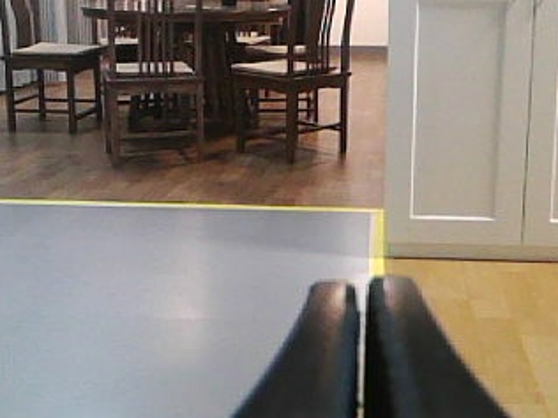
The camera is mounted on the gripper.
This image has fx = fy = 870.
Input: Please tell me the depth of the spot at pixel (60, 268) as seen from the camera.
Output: The spot at pixel (60, 268) is at a depth of 287.0 cm.
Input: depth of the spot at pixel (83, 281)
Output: From the lens, the spot at pixel (83, 281) is about 277.0 cm away.
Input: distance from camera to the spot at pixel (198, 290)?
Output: The depth of the spot at pixel (198, 290) is 271.7 cm.
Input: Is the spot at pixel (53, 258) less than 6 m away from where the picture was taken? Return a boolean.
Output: true
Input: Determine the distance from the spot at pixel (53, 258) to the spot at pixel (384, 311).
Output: The distance separating the spot at pixel (53, 258) and the spot at pixel (384, 311) is roughly 296.4 cm.
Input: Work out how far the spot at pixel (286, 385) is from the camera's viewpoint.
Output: In camera coordinates, the spot at pixel (286, 385) has a depth of 9.0 cm.
